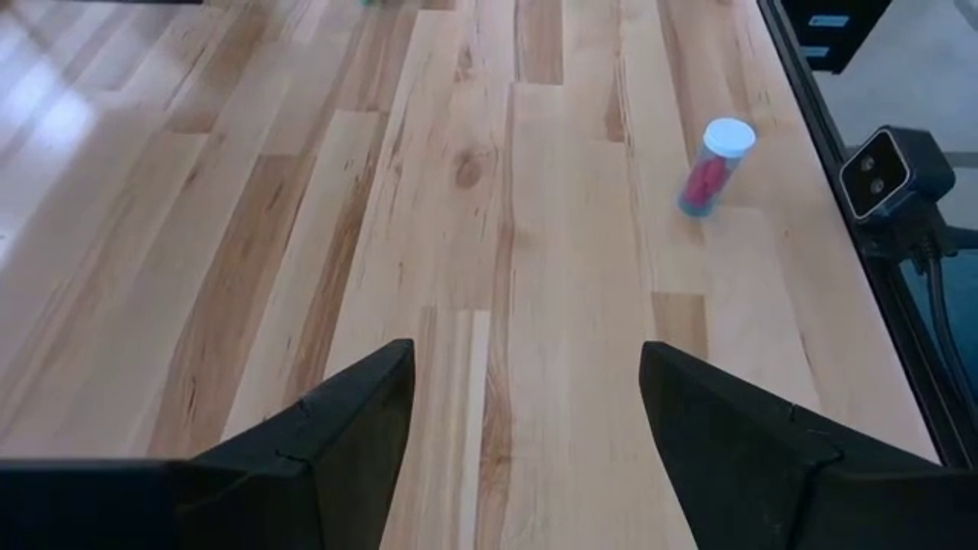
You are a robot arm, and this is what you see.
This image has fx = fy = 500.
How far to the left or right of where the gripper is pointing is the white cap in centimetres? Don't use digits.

twelve centimetres right

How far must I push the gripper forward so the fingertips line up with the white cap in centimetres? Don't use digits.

nineteen centimetres

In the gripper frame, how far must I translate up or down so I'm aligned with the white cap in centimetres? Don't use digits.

four centimetres up

